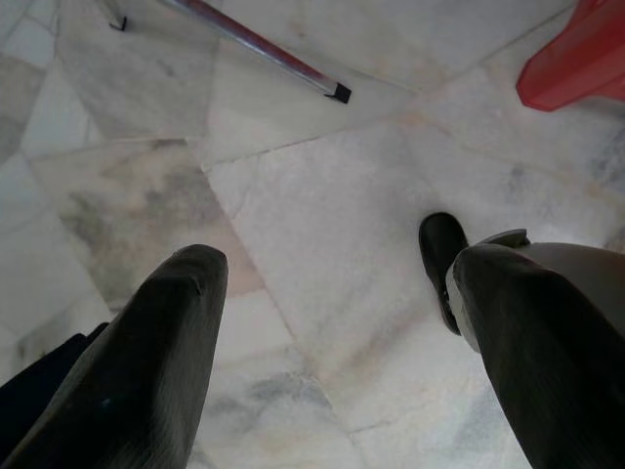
Query: Check which of the surface at <521, 286> and the surface at <228, 443> is farther from the camera.
Result: surface at <228, 443>
Query: From the viewpoint of this shot, is the surface at <406, 103> under 0.95 m away?
Result: yep
Query: which is deeper the marble floor @ <322, 244> or the surface at <598, 20>
Result: marble floor @ <322, 244>
Query: What's the depth of the surface at <378, 450> in this frame in m? Just the number.
Result: 0.678
Query: Tell me the distance from the viewpoint to the surface at <321, 319>. [m] Just the number.
Result: 0.668
Query: Find the depth of the surface at <245, 392>. [m] Just the number.
Result: 0.712
Query: Give me the direct distance from the surface at <321, 319> to the marble floor @ <322, 244>. [m] Just the number.
Result: 0.127
